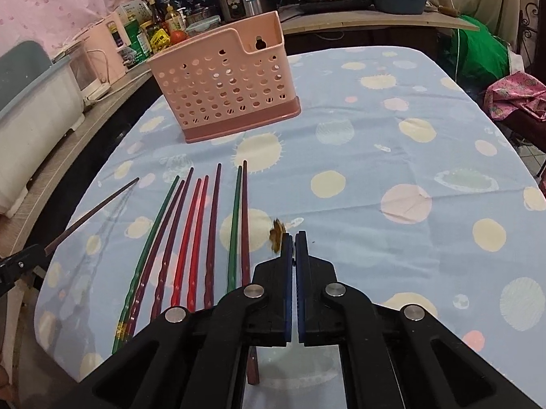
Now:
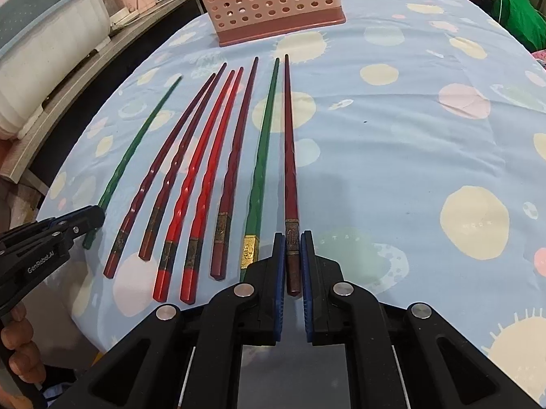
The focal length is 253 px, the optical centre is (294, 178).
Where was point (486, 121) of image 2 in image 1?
[425, 223]
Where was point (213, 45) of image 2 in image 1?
[180, 139]
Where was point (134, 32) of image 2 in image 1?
[107, 113]
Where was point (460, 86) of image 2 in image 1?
[403, 186]
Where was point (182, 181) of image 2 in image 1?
[170, 297]
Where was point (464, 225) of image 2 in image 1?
hidden
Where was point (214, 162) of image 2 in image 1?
[193, 281]
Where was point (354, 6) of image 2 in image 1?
[309, 89]
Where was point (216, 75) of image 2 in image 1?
[185, 182]
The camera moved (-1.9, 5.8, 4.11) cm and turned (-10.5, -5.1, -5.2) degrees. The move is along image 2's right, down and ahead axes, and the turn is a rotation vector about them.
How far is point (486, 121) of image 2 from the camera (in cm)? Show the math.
In image 1: (425, 223)
Lens distortion: too large to triangulate
Depth ~ 14.8 cm
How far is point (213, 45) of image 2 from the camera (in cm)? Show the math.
In image 1: (180, 139)
Lens distortion: too large to triangulate
Depth ~ 33.8 cm
